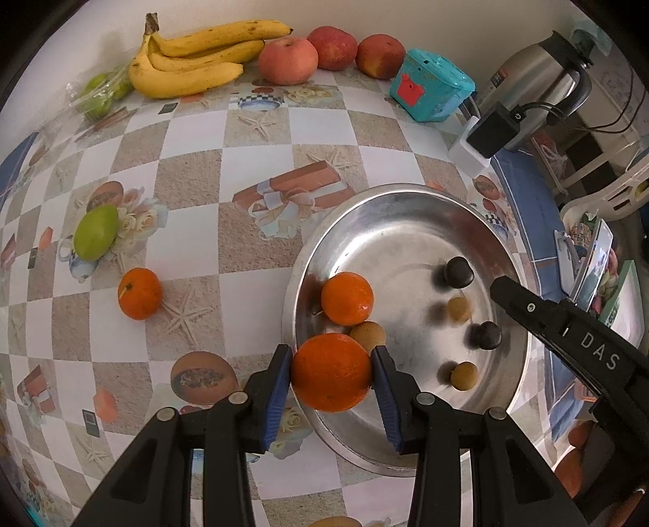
how far away is the spot at pixel (x=188, y=322) from the steel bowl near (x=405, y=199)
Roughly is fine.
=> Approximately 0.20 meters.
What is the distance between the checked tablecloth near (x=259, y=170) and the orange near (x=331, y=371), measured point to point? Roughly is fine.
=> Approximately 0.18 meters.
From this vantage point, how far off is the small brown fruit near (x=368, y=334)? Roughly is fine.
=> Approximately 0.17 meters.
please estimate depth for the checked tablecloth near (x=259, y=170)
Roughly is fine.
=> Approximately 0.20 meters.
Pick the farther one: the steel bowl near (x=405, y=199) or the orange near (x=331, y=371).
=> The steel bowl.
